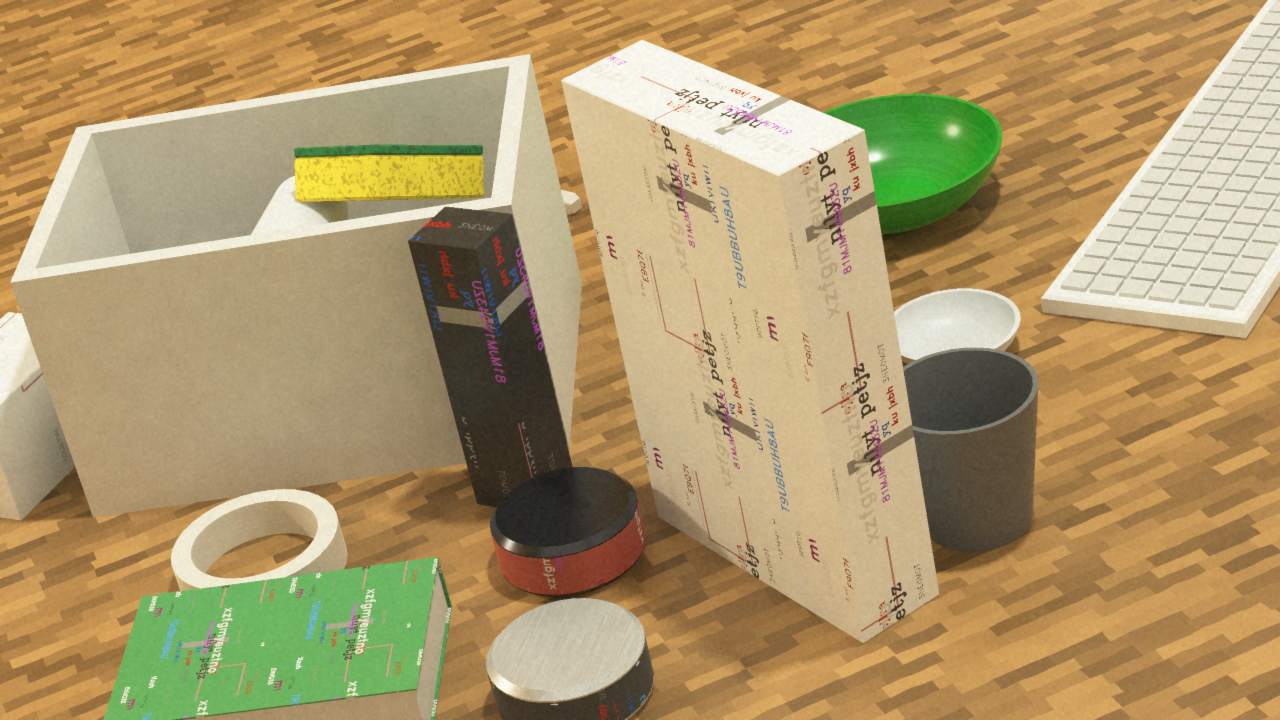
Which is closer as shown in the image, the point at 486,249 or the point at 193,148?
the point at 486,249

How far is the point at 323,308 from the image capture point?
1627 millimetres

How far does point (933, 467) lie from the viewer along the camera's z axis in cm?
147.7

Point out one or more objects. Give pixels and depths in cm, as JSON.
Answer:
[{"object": "can", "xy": [571, 663], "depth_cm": 143.5}, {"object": "cup", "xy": [979, 461], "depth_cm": 146.8}]

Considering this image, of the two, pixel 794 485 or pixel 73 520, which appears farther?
pixel 73 520

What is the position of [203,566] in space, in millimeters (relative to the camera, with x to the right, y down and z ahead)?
(-257, 122, 1631)

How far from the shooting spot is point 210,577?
1.58 metres

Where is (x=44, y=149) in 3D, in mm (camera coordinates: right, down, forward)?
(-470, -166, 2187)

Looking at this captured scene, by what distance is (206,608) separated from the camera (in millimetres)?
1539

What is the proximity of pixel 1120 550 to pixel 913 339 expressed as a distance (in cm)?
25.5

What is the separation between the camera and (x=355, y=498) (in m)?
1.67

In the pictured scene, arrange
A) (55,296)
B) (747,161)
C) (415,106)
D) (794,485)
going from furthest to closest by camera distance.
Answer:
(415,106) → (55,296) → (794,485) → (747,161)

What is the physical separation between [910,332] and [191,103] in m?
0.76

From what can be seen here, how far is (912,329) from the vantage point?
1.70m

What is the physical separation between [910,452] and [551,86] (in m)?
0.76

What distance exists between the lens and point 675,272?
1.44 m

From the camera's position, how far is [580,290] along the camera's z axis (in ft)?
6.01

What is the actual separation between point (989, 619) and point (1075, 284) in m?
0.31
